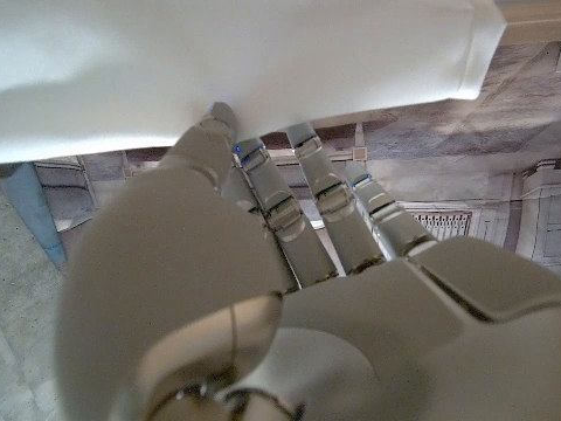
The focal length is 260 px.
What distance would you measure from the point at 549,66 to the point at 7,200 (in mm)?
1327

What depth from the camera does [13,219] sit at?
770mm

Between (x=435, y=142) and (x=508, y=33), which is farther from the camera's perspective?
(x=435, y=142)

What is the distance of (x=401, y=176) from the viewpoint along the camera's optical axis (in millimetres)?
557

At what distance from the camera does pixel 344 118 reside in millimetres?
560

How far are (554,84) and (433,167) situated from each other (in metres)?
0.245

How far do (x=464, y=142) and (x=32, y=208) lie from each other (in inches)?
44.58

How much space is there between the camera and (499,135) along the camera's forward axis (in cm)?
51.7

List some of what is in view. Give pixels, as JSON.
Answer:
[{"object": "napkin", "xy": [207, 70]}]

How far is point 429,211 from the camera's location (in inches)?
22.14

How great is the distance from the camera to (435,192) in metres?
0.552

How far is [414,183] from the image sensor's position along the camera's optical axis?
0.555 m

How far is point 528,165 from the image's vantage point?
0.520 meters

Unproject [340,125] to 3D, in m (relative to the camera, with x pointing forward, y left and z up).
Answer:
(0.563, -0.129, 0.167)

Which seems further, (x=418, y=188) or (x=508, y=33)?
(x=418, y=188)

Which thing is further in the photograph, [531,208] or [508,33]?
[531,208]

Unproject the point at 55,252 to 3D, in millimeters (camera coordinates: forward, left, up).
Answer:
(836, 723, -123)

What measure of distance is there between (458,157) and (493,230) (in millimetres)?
167
